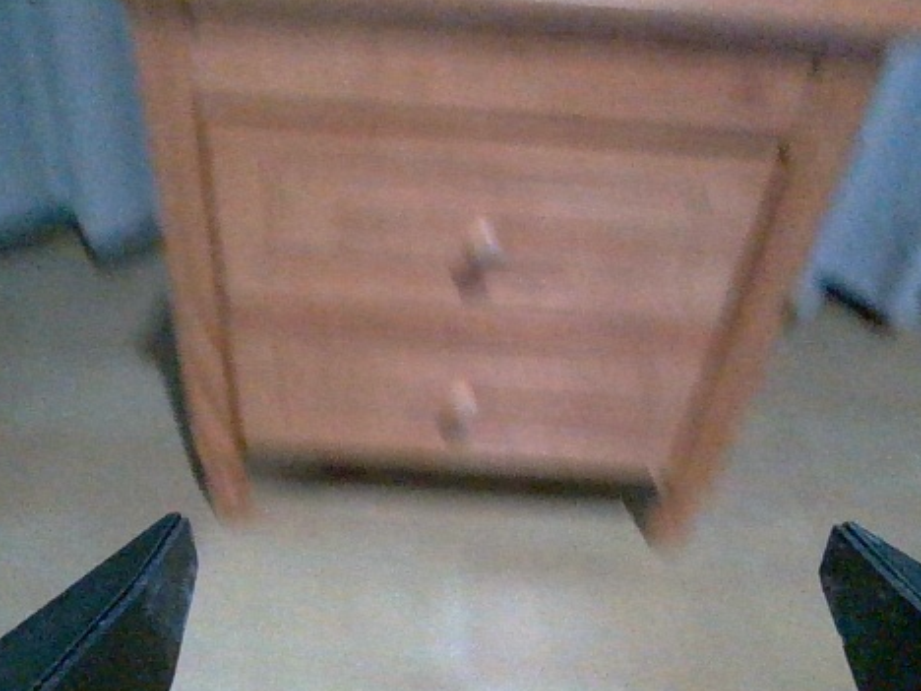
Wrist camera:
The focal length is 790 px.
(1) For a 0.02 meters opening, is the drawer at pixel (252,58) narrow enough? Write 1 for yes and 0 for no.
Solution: 0
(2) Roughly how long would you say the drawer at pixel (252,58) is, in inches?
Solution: About 14.4 inches
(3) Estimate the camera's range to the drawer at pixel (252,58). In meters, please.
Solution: About 0.462 meters
